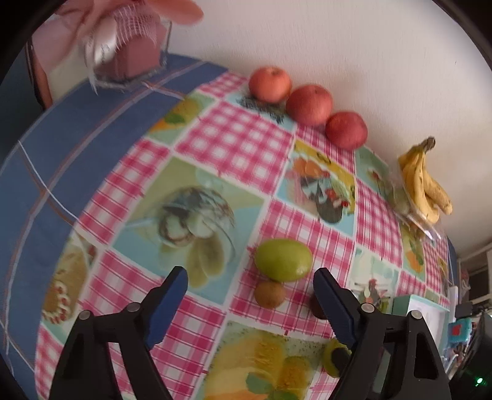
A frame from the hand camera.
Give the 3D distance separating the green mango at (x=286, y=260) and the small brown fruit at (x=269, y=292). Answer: Approx. 3.1 centimeters.
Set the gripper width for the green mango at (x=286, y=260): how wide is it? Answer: Approx. 5.0 centimeters.
